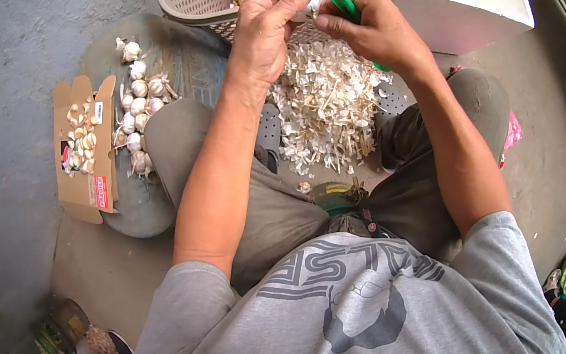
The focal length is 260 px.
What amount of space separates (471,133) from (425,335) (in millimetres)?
229

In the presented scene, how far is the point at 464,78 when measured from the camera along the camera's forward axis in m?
0.29

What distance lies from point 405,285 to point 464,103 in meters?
0.27

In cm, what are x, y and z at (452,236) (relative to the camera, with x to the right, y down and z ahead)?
(27.0, 9.2, 33.3)

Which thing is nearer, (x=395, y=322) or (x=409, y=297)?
(x=395, y=322)

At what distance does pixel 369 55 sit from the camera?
9.40 inches

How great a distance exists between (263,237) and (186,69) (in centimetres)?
41.7

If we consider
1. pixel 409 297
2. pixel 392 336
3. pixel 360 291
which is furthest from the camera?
pixel 360 291

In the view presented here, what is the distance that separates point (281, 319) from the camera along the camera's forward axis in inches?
8.92

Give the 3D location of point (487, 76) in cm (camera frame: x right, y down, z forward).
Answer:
(30.2, -16.1, 26.8)

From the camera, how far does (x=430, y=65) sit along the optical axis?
0.22 m

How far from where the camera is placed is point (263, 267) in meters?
0.39

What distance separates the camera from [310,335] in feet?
0.67

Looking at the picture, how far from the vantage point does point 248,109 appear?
27.8 centimetres

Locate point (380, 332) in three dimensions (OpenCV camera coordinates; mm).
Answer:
(89, 145, 193)

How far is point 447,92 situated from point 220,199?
29.2 centimetres

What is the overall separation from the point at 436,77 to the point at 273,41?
0.17 m

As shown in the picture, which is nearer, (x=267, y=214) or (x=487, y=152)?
(x=487, y=152)

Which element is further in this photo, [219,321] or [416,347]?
[219,321]

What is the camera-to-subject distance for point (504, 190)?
0.23 meters

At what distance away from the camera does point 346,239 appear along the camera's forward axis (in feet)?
1.18

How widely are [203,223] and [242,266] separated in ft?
0.40

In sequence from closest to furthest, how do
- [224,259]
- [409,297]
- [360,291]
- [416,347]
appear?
1. [416,347]
2. [409,297]
3. [360,291]
4. [224,259]
